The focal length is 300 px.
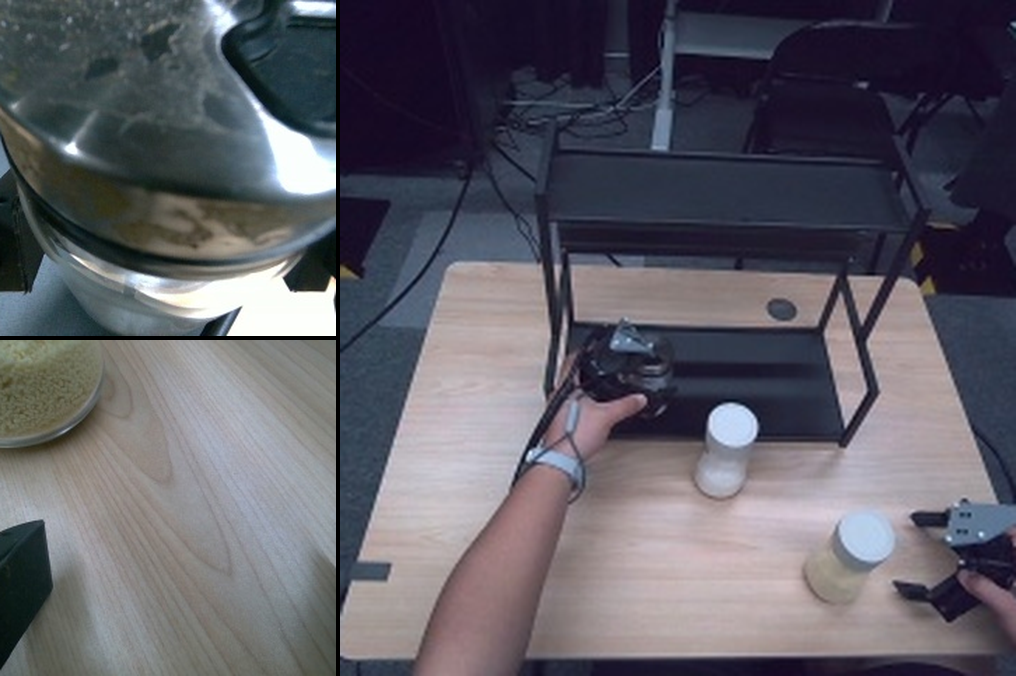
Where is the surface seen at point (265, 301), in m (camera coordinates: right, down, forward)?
(0.050, 0.070, 0.166)

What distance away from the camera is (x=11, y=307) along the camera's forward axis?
0.469 ft

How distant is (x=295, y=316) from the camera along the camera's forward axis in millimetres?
165

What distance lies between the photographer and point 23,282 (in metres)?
0.08

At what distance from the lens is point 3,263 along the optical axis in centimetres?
7.5

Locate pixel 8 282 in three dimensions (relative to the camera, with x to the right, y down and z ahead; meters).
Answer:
(-0.043, 0.031, 0.077)

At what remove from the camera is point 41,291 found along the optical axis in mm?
148

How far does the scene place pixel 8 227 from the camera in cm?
7.3

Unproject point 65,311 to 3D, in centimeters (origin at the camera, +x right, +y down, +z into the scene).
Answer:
(-5.2, 7.2, 14.6)

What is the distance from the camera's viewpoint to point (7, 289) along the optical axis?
3.04 inches

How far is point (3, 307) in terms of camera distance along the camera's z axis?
14.2 centimetres

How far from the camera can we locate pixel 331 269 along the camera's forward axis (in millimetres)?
84
